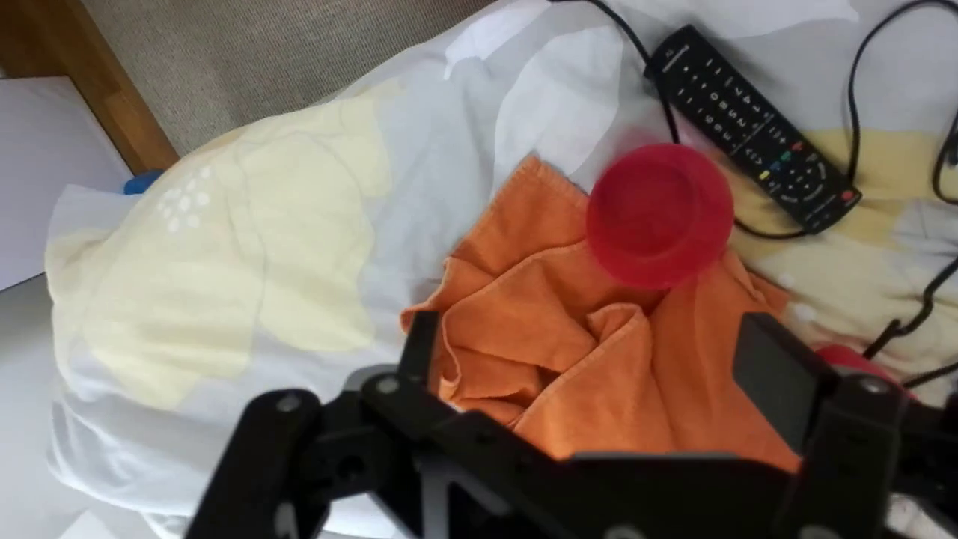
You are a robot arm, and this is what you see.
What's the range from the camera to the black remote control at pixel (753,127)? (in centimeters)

44.4 cm

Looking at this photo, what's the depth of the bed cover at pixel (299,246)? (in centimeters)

50.2 cm

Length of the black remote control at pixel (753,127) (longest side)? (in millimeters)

212 mm

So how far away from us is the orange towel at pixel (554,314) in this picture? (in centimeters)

49.5 cm

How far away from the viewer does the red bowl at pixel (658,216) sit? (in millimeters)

486 mm

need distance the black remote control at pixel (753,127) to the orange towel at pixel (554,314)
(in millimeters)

225 mm

